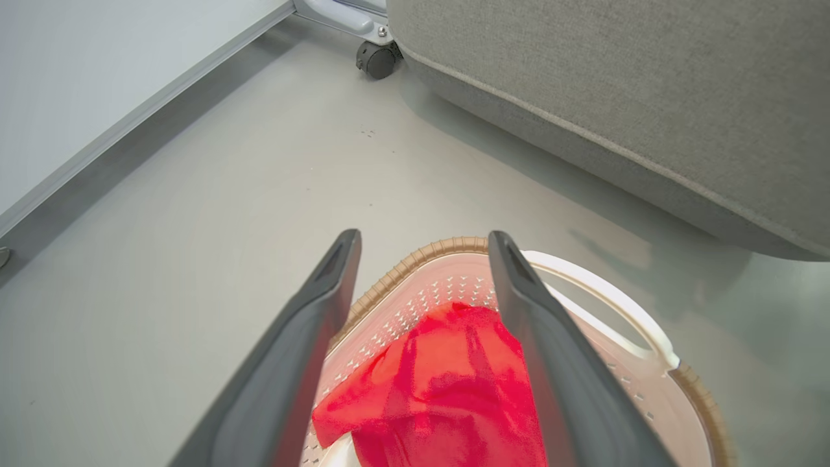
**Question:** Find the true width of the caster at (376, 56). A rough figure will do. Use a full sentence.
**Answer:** The breadth of the caster at (376, 56) is about 0.06 metres.

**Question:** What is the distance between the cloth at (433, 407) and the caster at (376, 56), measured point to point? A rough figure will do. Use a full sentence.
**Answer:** distance from the cloth at (433, 407) to the caster at (376, 56) is roughly 0.49 metres

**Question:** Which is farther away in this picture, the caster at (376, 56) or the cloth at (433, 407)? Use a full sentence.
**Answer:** Out of the caster at (376, 56) and the cloth at (433, 407), the one further from the camera is the caster.

